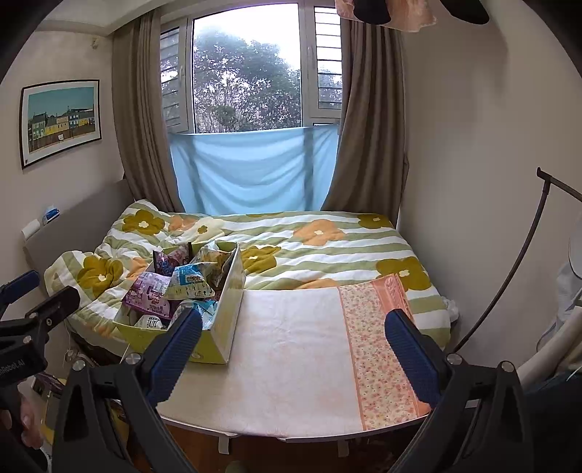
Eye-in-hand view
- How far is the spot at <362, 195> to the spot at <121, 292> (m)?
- 1.635 m.
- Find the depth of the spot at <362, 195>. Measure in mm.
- 1552 mm.
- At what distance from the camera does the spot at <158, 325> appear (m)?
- 0.345 m.
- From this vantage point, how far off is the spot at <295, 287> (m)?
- 0.902 m.
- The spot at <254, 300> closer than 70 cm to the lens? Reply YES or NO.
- YES.
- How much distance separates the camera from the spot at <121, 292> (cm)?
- 82.3 cm.
